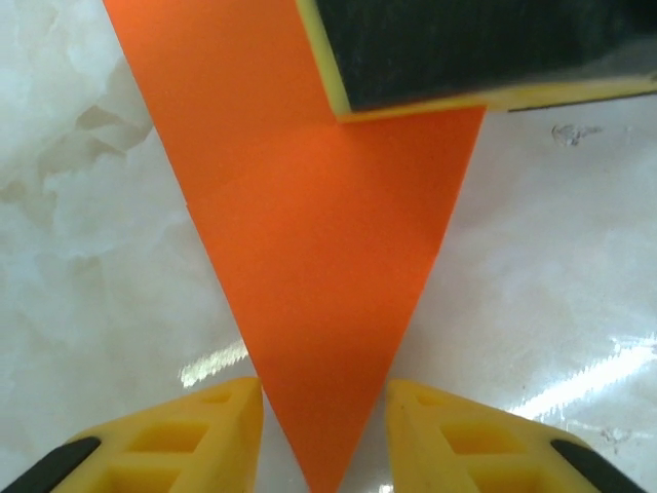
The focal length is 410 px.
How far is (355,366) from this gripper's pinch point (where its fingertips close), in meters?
0.016

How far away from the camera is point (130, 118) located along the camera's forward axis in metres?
0.126

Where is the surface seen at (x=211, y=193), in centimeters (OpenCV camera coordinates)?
(-3.0, -1.5, 11.0)

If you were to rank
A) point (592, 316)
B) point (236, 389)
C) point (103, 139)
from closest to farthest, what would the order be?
point (236, 389), point (592, 316), point (103, 139)

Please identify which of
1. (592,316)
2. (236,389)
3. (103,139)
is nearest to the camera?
(236,389)

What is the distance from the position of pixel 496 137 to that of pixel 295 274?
6.8 cm

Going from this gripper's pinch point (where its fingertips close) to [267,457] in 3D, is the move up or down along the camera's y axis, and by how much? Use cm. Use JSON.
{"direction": "down", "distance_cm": 2.7}

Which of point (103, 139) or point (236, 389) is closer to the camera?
point (236, 389)

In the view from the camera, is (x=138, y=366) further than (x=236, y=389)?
Yes

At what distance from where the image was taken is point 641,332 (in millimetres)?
106

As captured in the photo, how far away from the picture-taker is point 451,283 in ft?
0.369

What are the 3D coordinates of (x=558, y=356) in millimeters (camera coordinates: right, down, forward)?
(64, 29, 108)

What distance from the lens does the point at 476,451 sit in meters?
0.072

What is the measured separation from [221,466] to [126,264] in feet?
0.276

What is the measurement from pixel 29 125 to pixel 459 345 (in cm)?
15.1

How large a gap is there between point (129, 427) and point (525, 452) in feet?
0.206

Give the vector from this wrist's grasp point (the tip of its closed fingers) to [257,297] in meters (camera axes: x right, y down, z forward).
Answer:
(-0.019, -0.021, 0.018)

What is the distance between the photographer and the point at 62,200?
0.129 meters

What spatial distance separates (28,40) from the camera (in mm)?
132

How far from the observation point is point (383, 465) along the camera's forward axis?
4.46 inches

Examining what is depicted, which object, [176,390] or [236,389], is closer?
[236,389]

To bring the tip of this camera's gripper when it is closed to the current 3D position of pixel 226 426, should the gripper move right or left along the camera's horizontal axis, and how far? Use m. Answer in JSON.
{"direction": "left", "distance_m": 0.017}

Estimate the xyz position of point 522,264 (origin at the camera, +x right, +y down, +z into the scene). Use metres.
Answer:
(0.055, 0.004, 0.110)

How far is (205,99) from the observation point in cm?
10.9

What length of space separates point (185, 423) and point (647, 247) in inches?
4.72

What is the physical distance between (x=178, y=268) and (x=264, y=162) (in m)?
0.044

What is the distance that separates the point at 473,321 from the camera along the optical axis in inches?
4.39
